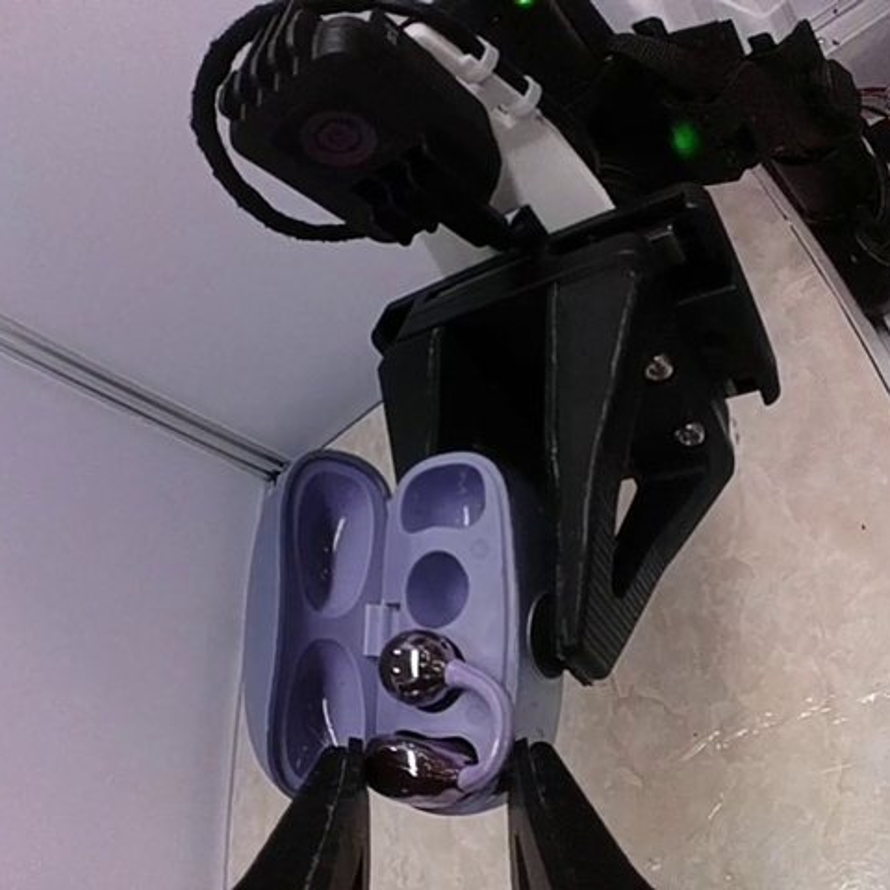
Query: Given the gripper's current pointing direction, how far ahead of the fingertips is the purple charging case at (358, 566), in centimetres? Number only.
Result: 3.7
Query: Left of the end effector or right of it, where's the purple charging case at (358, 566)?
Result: left
